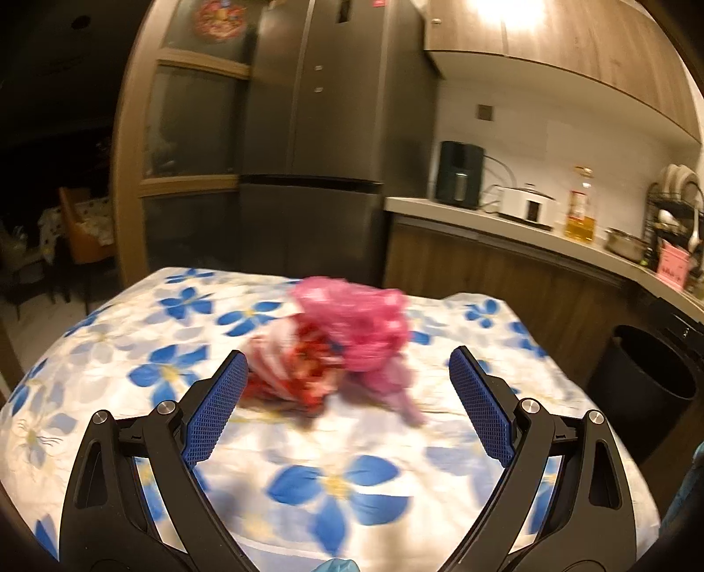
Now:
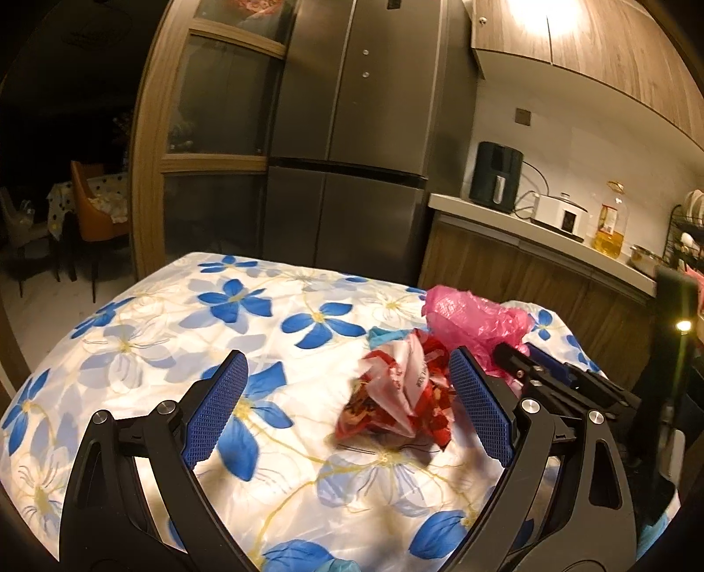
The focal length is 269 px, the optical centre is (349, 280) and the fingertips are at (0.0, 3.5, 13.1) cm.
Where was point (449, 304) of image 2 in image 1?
[318, 294]
